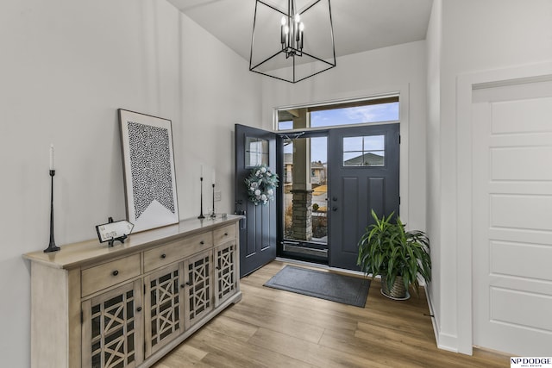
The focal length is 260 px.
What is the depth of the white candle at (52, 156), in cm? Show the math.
Edges: (52, 144), (52, 169)
True span ≈ 16.3 cm
Apparent span = 169 − 144 = 25 px
Depth = focal length × true span ÷ apparent span = 260 × 16.3 ÷ 25 = 169.5 cm
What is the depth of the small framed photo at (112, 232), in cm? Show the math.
Edges: (96, 230), (133, 226)
True span ≈ 26.7 cm
Apparent span = √((133 − 96)² + (230 − 226)²) = 37 px
Depth = focal length × true span ÷ apparent span = 260 × 26.7 ÷ 37 = 187.6 cm
